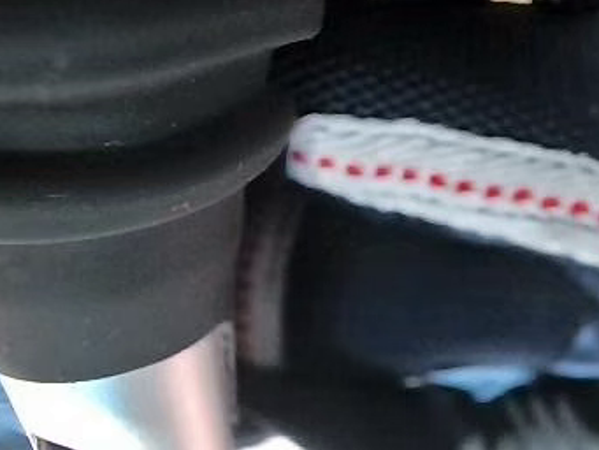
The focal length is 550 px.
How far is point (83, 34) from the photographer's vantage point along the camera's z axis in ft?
0.202

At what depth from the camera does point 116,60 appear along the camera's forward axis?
64mm

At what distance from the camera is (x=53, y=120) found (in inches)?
2.76

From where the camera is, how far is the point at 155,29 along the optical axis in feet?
0.210

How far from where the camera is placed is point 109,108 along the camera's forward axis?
0.070 metres

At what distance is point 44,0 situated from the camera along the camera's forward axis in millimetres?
62

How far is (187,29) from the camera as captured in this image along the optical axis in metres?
0.066

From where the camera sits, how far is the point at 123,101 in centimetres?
7.0
